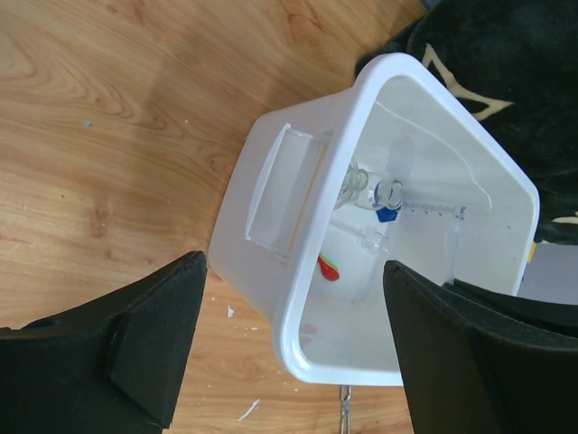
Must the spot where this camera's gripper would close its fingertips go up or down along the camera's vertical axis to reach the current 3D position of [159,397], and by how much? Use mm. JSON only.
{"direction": "down", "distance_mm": 33}

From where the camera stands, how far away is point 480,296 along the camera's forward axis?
11.10 inches

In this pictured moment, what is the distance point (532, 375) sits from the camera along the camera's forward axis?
0.181ft

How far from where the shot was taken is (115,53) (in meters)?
0.29

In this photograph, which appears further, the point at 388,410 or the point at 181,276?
the point at 388,410

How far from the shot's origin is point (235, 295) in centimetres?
39.5

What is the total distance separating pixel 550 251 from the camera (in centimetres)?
78.5

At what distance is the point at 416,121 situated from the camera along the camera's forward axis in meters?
0.30

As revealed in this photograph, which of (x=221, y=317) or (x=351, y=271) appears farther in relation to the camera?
(x=351, y=271)

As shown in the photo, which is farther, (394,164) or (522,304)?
(394,164)

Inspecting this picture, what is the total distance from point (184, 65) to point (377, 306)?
15.76 inches

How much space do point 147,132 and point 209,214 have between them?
9.7 cm

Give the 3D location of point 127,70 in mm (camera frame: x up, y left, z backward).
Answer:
(127, 142, -297)

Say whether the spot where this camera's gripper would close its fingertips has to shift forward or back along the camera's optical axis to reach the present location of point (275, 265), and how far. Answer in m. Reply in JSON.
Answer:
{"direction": "forward", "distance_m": 0.091}

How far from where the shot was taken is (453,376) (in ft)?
0.27

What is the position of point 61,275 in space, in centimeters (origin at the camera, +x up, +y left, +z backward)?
(-4.6, 19.5, -29.2)

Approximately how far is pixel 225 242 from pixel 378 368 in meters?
0.17

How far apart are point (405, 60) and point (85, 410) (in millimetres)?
246

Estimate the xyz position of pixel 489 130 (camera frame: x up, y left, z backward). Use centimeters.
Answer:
(11.2, -24.5, -43.8)

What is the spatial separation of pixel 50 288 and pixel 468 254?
454mm

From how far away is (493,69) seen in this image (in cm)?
39.3

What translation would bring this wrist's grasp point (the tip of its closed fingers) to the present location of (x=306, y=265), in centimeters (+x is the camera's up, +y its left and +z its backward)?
(-0.9, -0.8, -6.4)

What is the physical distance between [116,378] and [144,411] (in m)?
0.02

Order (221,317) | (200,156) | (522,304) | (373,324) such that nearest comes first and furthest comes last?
1. (522,304)
2. (200,156)
3. (221,317)
4. (373,324)

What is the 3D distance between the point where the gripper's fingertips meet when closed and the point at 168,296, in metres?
0.06

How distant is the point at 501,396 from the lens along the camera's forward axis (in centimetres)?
6.3

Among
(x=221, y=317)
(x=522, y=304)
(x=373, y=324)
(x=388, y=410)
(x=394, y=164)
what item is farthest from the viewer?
(x=388, y=410)
